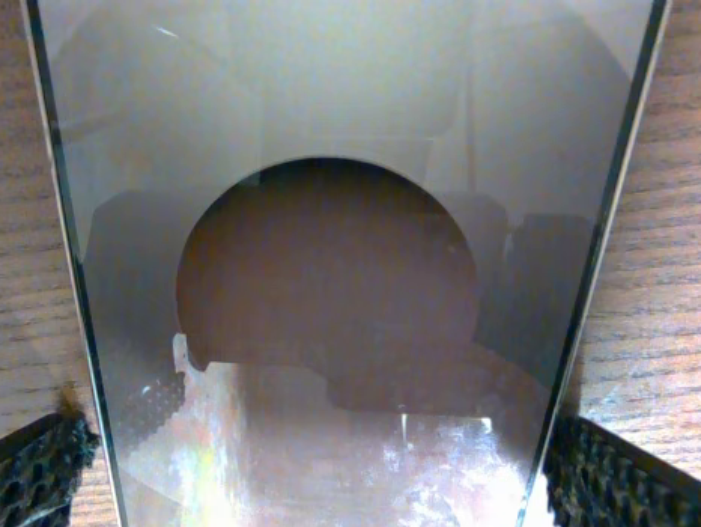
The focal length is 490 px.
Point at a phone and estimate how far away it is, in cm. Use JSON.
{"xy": [340, 163], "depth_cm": 7.2}
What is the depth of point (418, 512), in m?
0.098
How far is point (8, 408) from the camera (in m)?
0.092
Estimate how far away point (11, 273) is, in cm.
8.1
